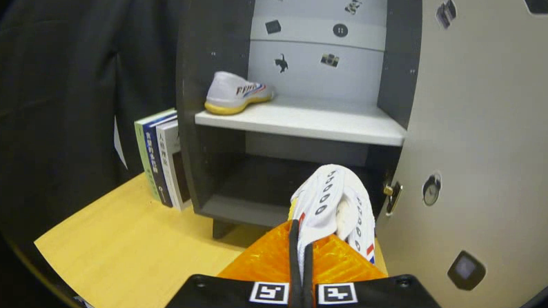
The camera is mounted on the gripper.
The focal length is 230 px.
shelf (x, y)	column 307, row 121
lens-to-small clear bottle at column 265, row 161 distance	not in view
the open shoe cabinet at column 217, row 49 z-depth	366 millimetres
